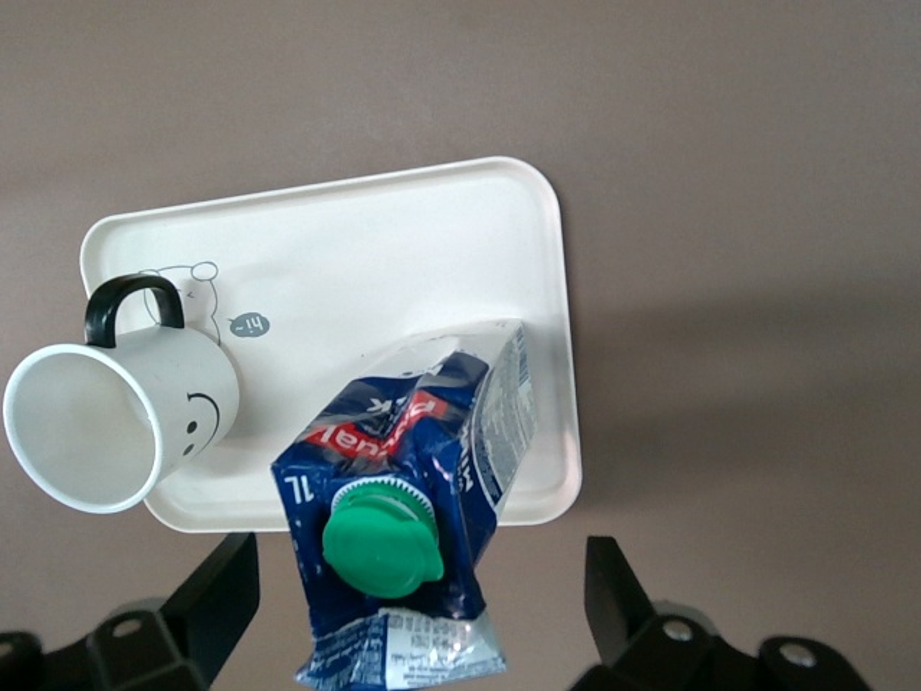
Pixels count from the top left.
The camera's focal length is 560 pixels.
[INFO] the round green cap seen at (x=382, y=531) left-right relation to gripper: Left.
[INFO] move to the tray seen at (x=305, y=279) in tool frame: Left: 3.4 inches; up: 3.2 inches; forward: 7.5 inches.
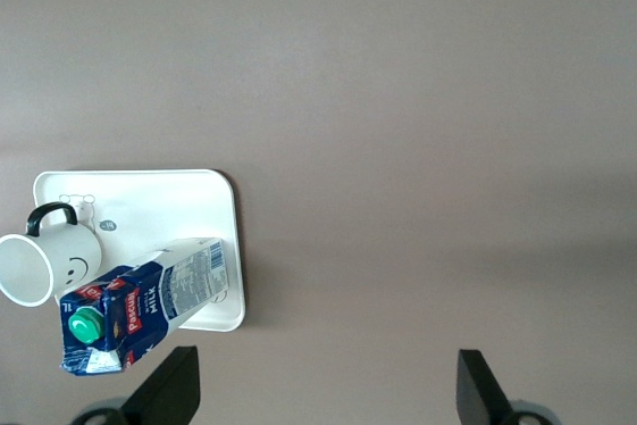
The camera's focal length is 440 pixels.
[INFO] the round green cap seen at (x=87, y=321) left-right relation to gripper: Left.
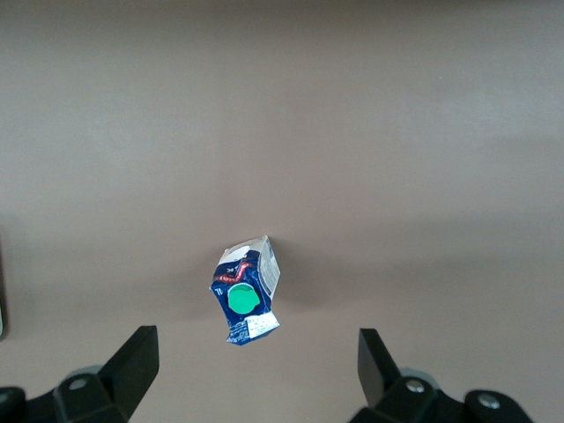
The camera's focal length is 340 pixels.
[INFO] the round green cap seen at (x=243, y=300) left-right relation to gripper: Left.
